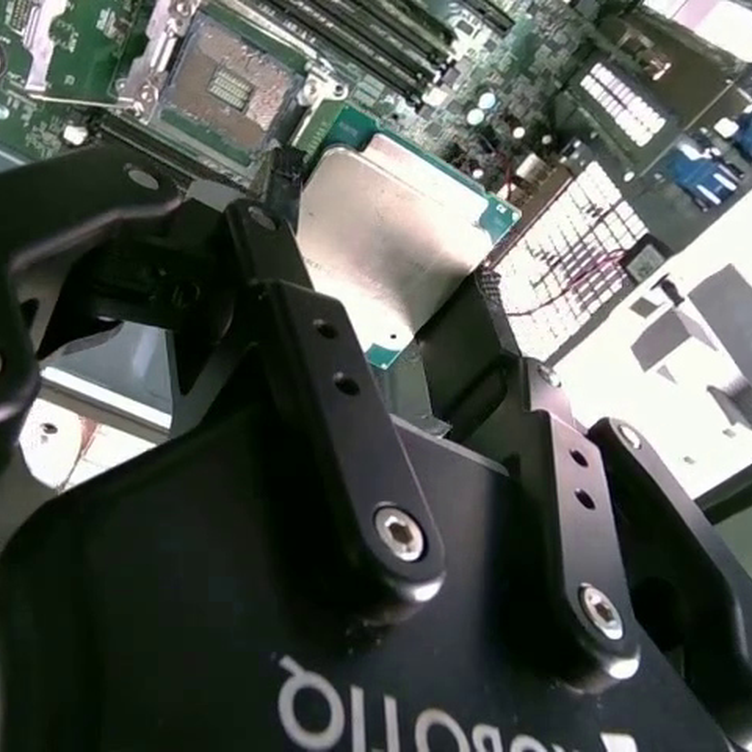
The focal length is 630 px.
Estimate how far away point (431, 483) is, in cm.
9.0
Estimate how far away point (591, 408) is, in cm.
48.8
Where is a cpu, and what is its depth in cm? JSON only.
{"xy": [397, 235], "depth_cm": 15.1}
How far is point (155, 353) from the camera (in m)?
0.294
